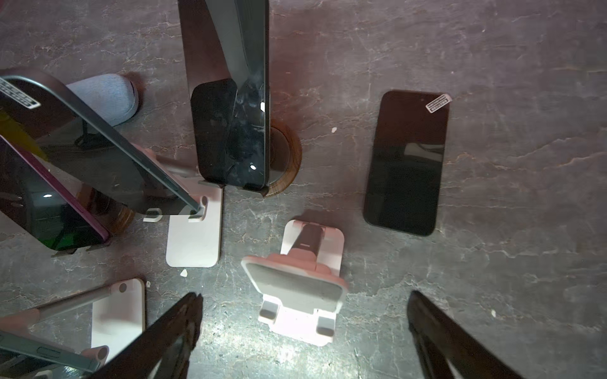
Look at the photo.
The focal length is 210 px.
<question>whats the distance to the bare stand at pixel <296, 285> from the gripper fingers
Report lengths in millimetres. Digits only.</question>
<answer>32</answer>
